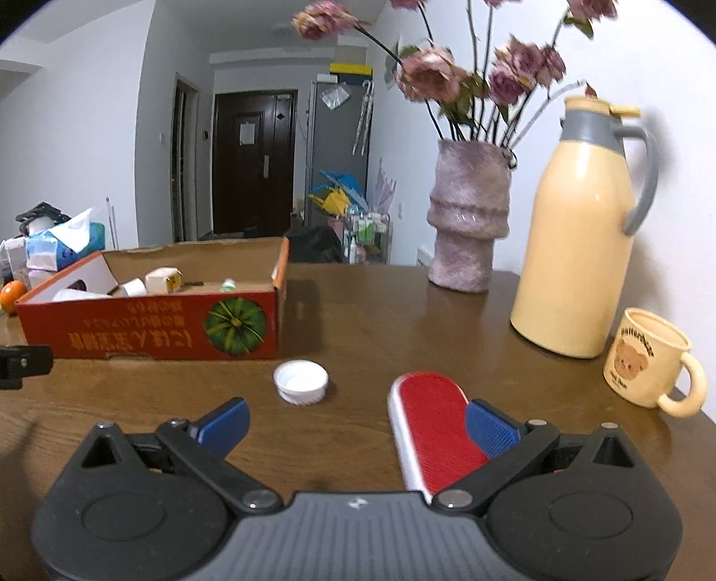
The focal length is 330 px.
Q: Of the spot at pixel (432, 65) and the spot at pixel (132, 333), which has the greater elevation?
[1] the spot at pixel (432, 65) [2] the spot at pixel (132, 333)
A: [1] the spot at pixel (432, 65)
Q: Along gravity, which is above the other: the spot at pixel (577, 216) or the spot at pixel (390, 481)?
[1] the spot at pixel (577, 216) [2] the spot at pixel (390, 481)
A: [1] the spot at pixel (577, 216)
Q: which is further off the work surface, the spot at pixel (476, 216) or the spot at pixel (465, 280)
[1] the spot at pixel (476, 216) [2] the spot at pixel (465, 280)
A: [1] the spot at pixel (476, 216)
